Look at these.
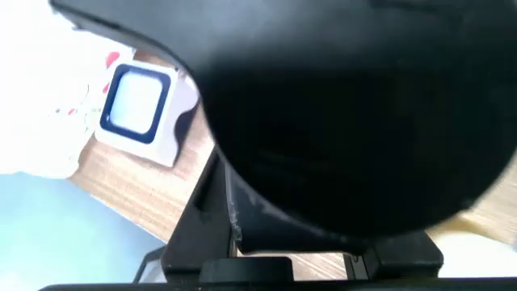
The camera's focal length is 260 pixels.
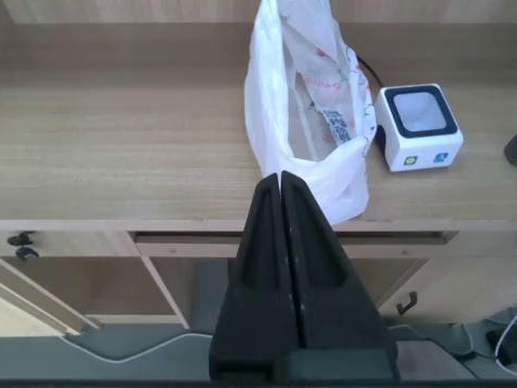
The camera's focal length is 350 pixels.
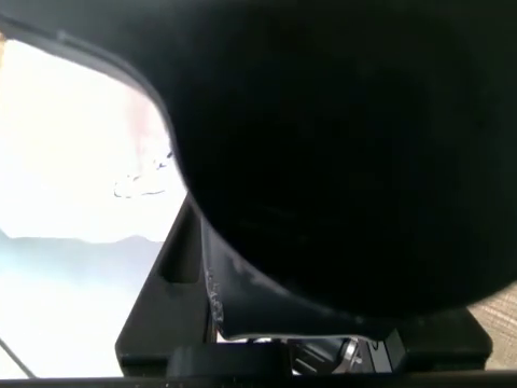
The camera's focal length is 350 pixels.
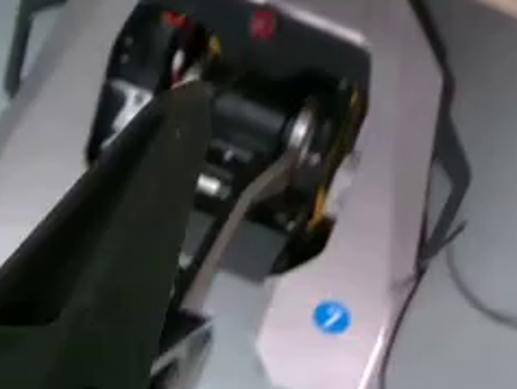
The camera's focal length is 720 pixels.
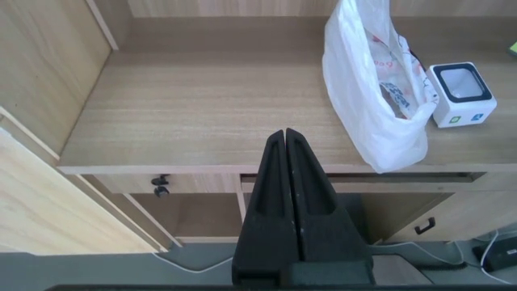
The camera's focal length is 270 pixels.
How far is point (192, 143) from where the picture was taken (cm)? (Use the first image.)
approximately 35.0 centimetres
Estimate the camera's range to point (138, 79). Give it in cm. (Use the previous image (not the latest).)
approximately 78.6 centimetres
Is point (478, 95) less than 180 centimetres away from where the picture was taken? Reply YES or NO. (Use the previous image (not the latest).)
YES
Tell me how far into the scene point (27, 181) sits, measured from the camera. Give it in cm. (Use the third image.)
approximately 28.1 centimetres
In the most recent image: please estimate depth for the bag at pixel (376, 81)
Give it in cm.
approximately 40.2 centimetres
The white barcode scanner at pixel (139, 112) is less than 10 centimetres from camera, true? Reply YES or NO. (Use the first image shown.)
NO
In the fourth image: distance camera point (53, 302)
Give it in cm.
approximately 8.7 centimetres
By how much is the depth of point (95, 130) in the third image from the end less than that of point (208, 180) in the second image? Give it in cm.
17.8 centimetres
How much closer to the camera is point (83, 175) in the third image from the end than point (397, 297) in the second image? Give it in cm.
46.2 centimetres
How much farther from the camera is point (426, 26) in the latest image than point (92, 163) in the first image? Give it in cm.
32.3 centimetres
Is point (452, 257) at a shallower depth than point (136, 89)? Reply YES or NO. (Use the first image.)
YES
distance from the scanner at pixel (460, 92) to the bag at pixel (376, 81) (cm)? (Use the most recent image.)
approximately 20.7 centimetres
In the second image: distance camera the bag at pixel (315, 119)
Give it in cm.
approximately 56.8 centimetres
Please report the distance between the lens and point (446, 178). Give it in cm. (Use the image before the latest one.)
approximately 98.8 centimetres
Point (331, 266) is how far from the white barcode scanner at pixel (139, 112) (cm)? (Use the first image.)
approximately 27.7 centimetres
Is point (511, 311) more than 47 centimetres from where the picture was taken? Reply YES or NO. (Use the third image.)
NO
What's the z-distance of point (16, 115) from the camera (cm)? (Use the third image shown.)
approximately 26.1 centimetres
